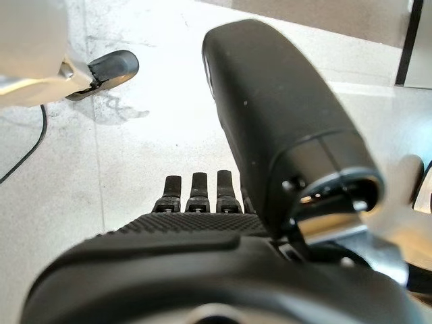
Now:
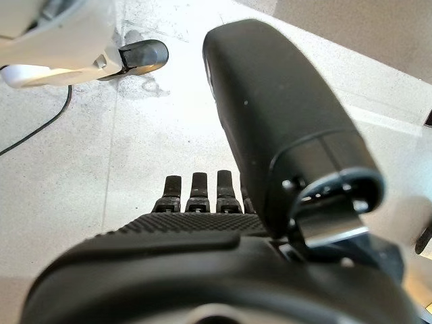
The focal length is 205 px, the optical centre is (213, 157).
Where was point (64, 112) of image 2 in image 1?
[42, 140]
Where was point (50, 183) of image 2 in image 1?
[41, 217]
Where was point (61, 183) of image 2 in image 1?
[53, 215]
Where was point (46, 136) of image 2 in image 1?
[28, 169]
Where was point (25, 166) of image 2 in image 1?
[11, 205]
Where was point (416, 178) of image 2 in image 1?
[399, 137]
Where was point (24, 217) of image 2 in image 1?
[21, 260]
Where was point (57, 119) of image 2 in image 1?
[36, 149]
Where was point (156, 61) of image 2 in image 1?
[127, 70]
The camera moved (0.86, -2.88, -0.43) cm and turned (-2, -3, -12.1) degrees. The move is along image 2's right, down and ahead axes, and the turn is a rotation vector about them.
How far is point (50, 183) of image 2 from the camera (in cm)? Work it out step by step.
In image 1: (41, 217)
Lens distortion: small
Without the rotation = (41, 217) rotated by (2, 3, 12.1) degrees = (52, 173)
Disparity in y = 173 - 183 = -10 px
Pixels from centre = 173 - 157 = 16 px
Depth = (focal length · move down - pixels from centre · move ahead) / disparity = (205 · (-2.88) - 16 · (-0.43)) / (-10) = (-590.4 - (-6.88)) / (-10) = -583.52 / (-10) = 58.4 cm
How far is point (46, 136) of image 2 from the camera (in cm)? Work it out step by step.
In image 1: (28, 169)
Lens distortion: small
Without the rotation = (28, 169) rotated by (2, 3, 12.1) degrees = (48, 125)
Disparity in y = 125 - 136 = -11 px
Pixels from centre = 125 - 157 = -32 px
Depth = (focal length · move down - pixels from centre · move ahead) / disparity = (205 · (-2.88) - (-32) · (-0.43)) / (-11) = (-590.4 - 13.76) / (-11) = -604.16 / (-11) = 54.9 cm
